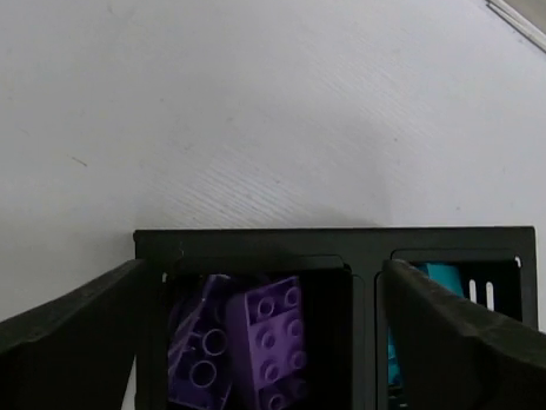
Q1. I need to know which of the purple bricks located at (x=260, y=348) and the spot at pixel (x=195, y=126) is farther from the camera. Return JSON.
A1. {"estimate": "spot at pixel (x=195, y=126)"}

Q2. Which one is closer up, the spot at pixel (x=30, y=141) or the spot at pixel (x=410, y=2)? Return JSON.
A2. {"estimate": "spot at pixel (x=30, y=141)"}

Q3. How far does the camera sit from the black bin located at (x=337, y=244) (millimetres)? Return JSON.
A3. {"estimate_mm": 190}

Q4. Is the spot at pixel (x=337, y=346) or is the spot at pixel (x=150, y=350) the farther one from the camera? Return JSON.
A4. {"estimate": "spot at pixel (x=337, y=346)"}

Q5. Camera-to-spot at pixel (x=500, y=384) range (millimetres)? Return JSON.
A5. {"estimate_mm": 70}

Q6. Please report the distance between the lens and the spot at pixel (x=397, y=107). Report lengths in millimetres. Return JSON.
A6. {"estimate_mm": 355}

